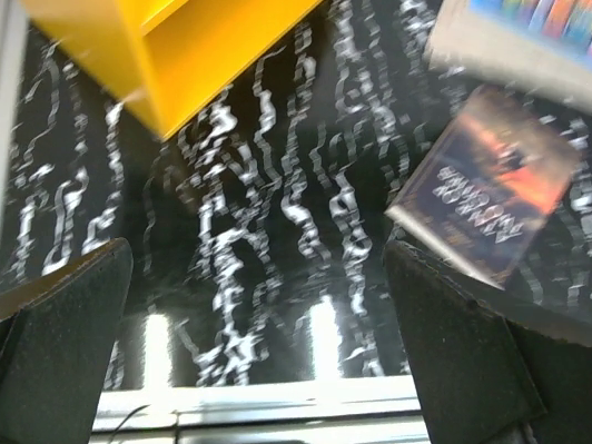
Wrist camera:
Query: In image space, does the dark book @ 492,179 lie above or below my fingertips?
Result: above
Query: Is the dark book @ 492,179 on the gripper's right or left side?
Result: right
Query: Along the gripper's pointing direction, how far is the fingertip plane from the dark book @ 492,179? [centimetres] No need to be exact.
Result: 25
